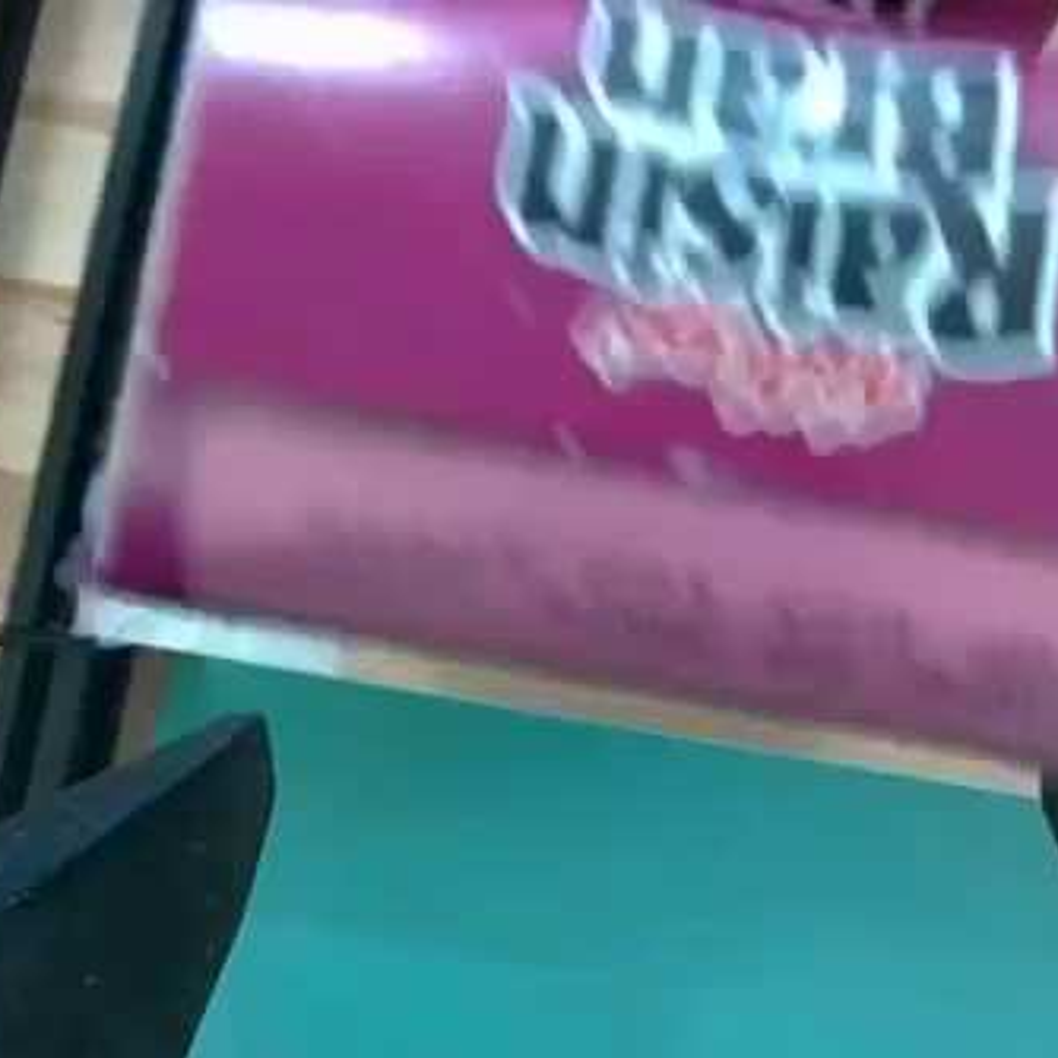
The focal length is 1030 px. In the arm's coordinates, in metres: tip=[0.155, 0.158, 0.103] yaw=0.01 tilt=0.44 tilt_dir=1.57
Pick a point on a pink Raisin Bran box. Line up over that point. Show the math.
Pink Raisin Bran box: pixel (761, 362)
Where the gripper would land: (626, 725)
Error right in the image ≈ 0.000 m
Error up in the image ≈ 0.025 m
Image right, in the arm's axes = (cos(yaw), sin(yaw)) = (cos(0.01), sin(0.01)) = (1.000, 0.010)
Image up, in the arm's axes = (-sin(yaw), cos(yaw)) = (-0.010, 1.000)
Move = error right × image right + error up × image up = 0.000 × (1.000, 0.010) + 0.025 × (-0.010, 1.000) = (0.000, 0.025) m
Goal = tip + move = (0.155, 0.158) + (0.000, 0.025) = (0.155, 0.183) m
Length of the move = √(0.000² + 0.025²) = 0.025 m
Lined up to begin with (within 0.02 m)? 0.025 ≥ 0.02, so no
